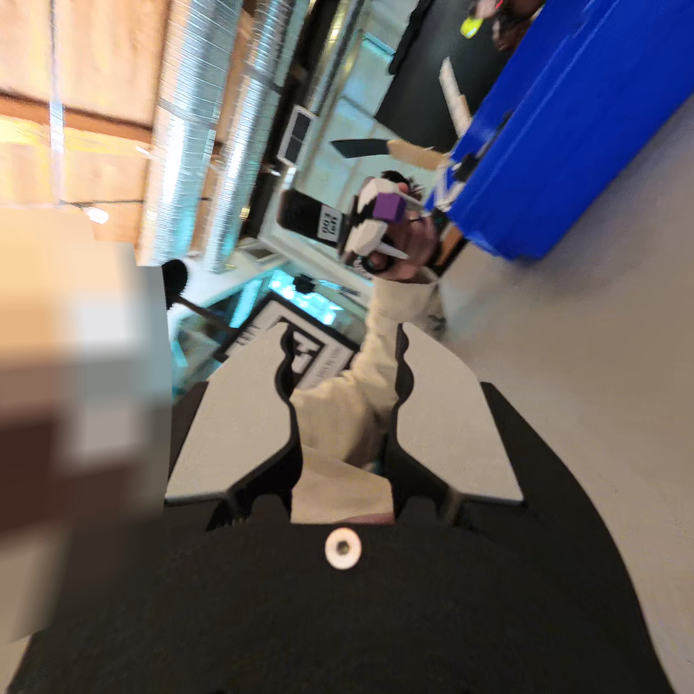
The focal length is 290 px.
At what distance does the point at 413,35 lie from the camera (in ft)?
9.53

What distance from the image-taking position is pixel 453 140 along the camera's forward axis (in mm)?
3272

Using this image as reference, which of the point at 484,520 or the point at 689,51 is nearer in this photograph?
the point at 484,520

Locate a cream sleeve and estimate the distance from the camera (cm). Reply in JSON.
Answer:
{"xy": [353, 405], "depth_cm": 49.6}

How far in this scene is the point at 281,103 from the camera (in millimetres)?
3977

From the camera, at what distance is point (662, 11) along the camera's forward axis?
23.2 cm

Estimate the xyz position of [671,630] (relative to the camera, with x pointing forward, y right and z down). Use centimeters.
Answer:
(9.8, 11.0, 9.6)

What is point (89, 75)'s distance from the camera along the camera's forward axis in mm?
2152

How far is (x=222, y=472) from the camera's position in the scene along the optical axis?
2.56 inches

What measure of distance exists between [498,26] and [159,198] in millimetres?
2934

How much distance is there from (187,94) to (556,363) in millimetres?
3158

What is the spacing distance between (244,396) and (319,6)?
18.035ft

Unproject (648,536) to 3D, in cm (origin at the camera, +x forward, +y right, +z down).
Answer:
(11.7, 12.1, 7.6)

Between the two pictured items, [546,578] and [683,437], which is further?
[683,437]

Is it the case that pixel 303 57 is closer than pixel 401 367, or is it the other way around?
pixel 401 367

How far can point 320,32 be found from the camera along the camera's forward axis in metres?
3.70

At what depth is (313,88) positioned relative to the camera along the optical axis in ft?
12.39

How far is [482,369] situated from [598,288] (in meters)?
0.12
